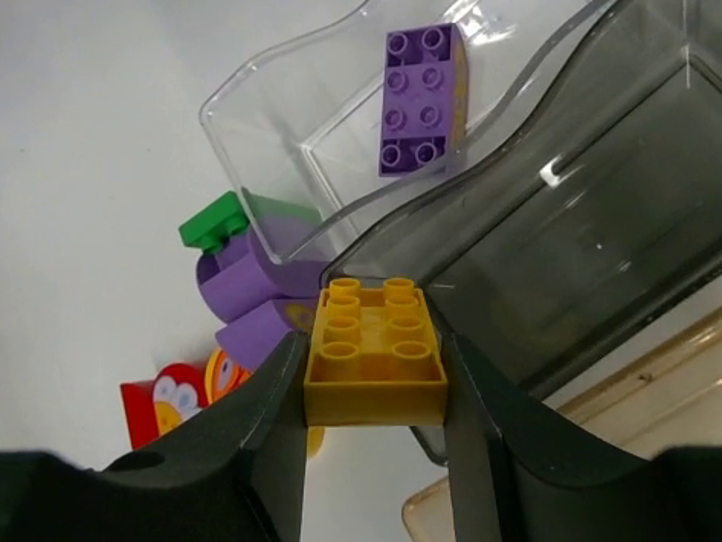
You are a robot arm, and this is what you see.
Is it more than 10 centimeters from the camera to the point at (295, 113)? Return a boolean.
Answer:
true
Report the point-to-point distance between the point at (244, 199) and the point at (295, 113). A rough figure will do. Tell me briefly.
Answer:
Roughly 7 centimeters.
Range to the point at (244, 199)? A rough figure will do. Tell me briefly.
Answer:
About 24 centimeters from the camera.
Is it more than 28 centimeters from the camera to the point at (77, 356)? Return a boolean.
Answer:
true
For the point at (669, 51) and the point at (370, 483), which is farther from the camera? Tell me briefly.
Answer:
The point at (370, 483) is further away.
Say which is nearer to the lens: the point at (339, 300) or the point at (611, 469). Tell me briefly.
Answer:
Closer: the point at (611, 469)
